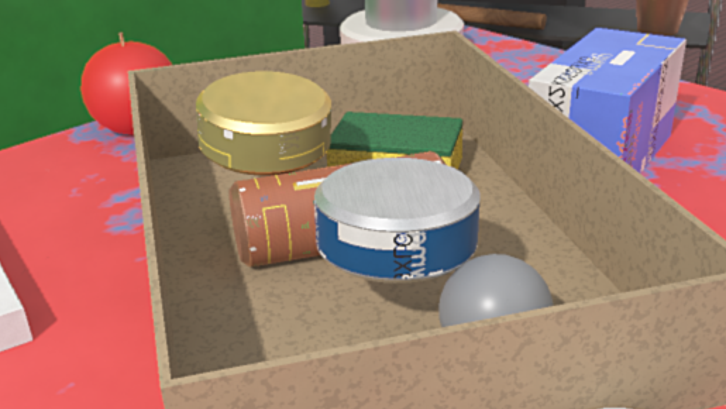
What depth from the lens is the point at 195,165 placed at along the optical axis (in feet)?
2.166

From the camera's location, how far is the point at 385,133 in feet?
2.028

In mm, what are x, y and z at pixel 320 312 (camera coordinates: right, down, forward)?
(-24, 61, 481)

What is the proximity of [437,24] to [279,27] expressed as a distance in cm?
38.6

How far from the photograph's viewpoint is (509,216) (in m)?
0.571

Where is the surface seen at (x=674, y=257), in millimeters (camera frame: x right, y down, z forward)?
(156, 27, 431)

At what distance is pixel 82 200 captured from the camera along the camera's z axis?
2.037 ft

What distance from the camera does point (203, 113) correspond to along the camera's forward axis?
52.0cm

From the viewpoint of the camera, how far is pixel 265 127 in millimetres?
506

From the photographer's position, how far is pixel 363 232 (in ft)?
1.333

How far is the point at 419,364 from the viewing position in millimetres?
344

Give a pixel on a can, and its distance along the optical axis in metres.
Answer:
(264,123), 0.507 metres
